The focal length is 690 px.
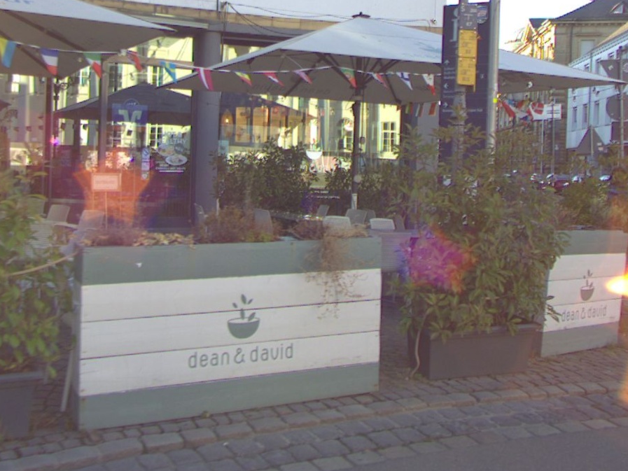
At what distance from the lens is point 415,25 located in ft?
29.2

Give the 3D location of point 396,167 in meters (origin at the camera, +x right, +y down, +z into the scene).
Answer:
(1.20, -1.00, 10.66)

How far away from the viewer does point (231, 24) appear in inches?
499

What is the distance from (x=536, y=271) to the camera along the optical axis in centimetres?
521

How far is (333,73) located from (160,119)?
32.9ft

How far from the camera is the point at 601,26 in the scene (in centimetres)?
7691

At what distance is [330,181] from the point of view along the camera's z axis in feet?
35.0

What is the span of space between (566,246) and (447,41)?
1.94m

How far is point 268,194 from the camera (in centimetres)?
1049

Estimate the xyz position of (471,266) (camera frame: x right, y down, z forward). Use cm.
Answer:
(106, 19, 507)

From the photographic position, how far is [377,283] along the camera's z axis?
7841 mm

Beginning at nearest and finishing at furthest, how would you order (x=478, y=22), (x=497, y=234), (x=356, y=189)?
(x=497, y=234) → (x=478, y=22) → (x=356, y=189)

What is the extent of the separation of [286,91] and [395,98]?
6.75ft

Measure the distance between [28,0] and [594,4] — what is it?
83.4m

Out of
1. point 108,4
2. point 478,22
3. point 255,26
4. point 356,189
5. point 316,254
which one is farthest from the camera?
point 255,26

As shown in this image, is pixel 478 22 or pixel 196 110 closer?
pixel 478 22

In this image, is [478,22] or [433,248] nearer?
[433,248]

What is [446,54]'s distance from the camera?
20.7 feet

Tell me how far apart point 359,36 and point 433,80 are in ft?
3.06

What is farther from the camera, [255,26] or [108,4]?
[255,26]

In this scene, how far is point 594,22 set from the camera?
76824 mm

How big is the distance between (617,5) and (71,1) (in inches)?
3232

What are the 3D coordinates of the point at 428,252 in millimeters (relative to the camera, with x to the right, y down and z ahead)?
(787, 109, 5127)
